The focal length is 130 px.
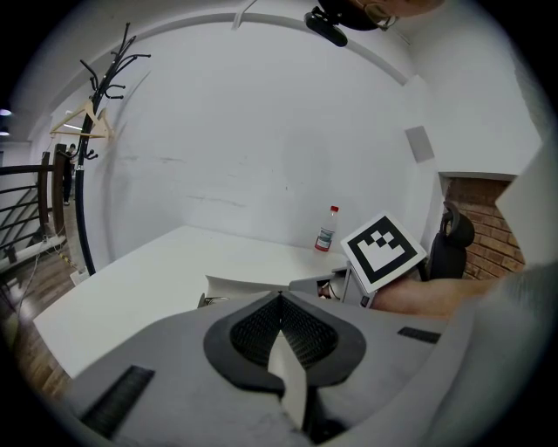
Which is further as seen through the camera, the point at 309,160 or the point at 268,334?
the point at 309,160

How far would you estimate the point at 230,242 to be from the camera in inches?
20.49

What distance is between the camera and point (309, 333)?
65 mm

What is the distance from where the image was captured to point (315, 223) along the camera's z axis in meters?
0.63

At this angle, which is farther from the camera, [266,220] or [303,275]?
[266,220]

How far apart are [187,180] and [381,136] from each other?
1.08 m

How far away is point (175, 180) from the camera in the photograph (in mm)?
514

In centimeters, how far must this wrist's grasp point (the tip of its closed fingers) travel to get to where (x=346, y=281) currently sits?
6.3

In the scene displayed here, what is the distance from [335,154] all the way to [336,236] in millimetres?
419

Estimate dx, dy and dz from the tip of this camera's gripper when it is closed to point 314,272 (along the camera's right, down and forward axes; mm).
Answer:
(111, 123, 327)

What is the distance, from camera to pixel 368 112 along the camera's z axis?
545mm

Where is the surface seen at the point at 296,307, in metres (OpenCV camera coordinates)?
(0.011, 0.057, 0.079)

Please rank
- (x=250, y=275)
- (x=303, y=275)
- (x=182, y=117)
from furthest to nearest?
1. (x=182, y=117)
2. (x=303, y=275)
3. (x=250, y=275)

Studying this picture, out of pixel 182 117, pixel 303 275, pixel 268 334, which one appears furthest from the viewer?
pixel 182 117

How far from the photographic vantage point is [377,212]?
0.67 m

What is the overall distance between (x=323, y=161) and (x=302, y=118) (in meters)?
0.23

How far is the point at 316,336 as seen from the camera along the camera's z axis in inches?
2.34

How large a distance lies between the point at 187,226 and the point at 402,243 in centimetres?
71.3

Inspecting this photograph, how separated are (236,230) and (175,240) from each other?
0.865 feet

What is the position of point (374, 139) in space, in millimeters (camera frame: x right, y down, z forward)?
(537, -476, 581)

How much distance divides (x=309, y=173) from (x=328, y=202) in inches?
6.69

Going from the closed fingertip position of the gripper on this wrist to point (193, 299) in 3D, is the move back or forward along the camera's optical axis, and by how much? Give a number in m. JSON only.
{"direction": "forward", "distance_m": 0.106}

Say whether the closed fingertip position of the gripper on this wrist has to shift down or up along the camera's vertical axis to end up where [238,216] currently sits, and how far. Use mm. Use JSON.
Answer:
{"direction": "up", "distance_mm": 83}

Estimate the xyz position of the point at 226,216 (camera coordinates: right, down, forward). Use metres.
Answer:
(-0.248, -0.030, 0.578)

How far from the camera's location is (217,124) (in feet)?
1.60

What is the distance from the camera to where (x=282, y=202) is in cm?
59.6

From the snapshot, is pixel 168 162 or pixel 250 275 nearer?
pixel 250 275
